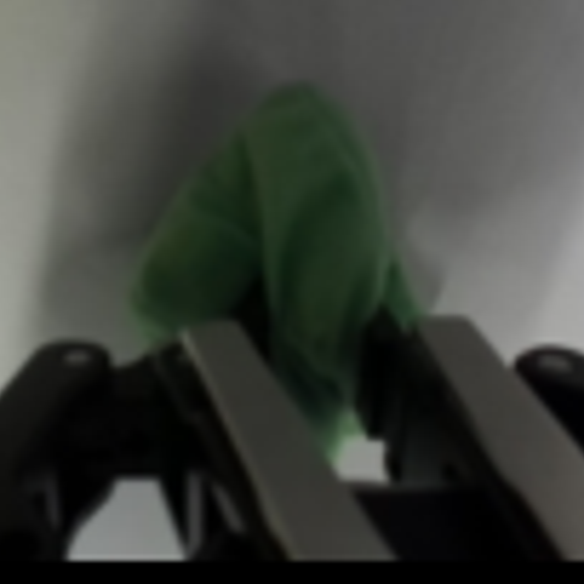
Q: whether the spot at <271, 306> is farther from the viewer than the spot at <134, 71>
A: no
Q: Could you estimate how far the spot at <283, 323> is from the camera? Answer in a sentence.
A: The depth of the spot at <283, 323> is 13.1 cm.
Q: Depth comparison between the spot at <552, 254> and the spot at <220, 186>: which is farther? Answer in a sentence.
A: Seen from the camera, of the spot at <552, 254> and the spot at <220, 186> the further one is the spot at <552, 254>.
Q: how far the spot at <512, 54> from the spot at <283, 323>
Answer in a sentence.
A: A string stretched from the spot at <512, 54> to the spot at <283, 323> would measure 9.5 cm.
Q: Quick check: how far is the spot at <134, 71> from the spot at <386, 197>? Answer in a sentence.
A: The distance separating the spot at <134, 71> and the spot at <386, 197> is roughly 7.1 cm.
